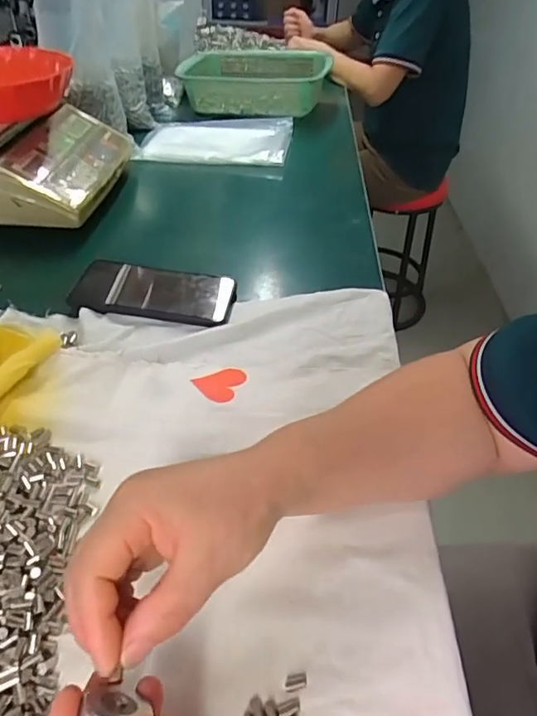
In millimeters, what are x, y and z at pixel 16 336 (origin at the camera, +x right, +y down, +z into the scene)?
(-217, -19, 436)

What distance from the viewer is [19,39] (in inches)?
50.84

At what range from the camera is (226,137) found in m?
0.860

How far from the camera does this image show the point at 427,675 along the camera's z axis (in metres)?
0.274

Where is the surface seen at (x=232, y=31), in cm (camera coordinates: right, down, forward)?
(-9.4, -85.2, 132.4)

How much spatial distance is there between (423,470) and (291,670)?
0.456 ft

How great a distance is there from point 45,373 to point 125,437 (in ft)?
0.346

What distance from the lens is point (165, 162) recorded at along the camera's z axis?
83.0 centimetres

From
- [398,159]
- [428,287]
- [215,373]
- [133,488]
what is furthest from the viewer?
[428,287]

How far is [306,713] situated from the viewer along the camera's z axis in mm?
262

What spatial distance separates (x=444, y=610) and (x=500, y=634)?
190 millimetres

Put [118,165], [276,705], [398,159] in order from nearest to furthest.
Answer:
[276,705]
[118,165]
[398,159]

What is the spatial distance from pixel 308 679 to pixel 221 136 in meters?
0.812

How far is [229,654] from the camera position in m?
0.282

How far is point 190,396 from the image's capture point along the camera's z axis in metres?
0.428

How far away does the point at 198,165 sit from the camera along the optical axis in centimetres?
82.6

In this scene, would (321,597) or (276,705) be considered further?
(321,597)

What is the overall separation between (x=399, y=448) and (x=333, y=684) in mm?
133

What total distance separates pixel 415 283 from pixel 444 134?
0.569m

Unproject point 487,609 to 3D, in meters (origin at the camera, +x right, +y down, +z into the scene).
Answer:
(0.196, 0.225, 0.454)

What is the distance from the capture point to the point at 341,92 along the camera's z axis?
1.158m

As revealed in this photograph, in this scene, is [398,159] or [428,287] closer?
[398,159]

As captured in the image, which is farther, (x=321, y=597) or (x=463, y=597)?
(x=463, y=597)
